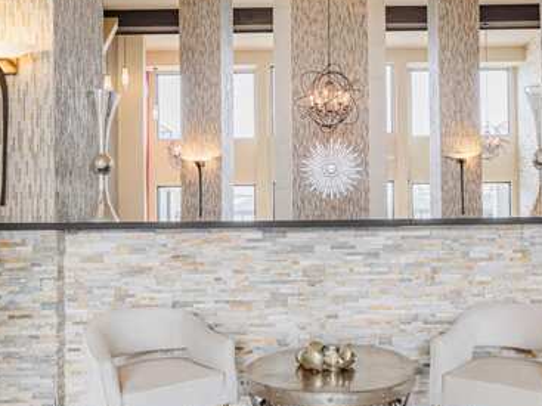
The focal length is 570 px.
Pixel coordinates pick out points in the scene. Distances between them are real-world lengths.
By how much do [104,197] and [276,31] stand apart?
4145 millimetres

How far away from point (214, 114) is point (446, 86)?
3.08m

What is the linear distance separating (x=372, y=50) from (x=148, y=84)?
22.8 ft

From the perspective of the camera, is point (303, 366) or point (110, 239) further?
point (110, 239)

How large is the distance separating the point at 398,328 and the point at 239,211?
31.3 ft

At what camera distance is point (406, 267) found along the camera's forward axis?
3.40 metres

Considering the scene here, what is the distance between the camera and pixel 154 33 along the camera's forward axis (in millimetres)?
11138

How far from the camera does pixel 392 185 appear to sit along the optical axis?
40.7ft

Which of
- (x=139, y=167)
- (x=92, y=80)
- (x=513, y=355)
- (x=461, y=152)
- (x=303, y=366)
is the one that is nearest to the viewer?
(x=303, y=366)

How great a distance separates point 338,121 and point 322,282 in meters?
3.97

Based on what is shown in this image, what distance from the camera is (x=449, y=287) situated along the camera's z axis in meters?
3.36

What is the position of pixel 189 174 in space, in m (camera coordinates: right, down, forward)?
(-1.05, -0.37, 7.65)

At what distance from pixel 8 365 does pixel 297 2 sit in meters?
5.45

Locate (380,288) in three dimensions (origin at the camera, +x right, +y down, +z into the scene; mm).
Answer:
(673, 526, 3411)

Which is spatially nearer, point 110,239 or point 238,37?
point 110,239

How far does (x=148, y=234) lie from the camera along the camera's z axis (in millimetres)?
3602

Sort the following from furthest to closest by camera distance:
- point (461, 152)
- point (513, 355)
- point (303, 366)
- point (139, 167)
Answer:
point (139, 167), point (461, 152), point (513, 355), point (303, 366)

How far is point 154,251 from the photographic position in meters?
3.59

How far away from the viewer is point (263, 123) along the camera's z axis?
1245 centimetres

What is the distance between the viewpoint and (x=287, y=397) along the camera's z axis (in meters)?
2.43

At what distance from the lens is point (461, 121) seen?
722 cm

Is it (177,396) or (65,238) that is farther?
(65,238)

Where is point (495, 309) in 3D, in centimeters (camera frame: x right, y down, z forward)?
(128, 61, 310)
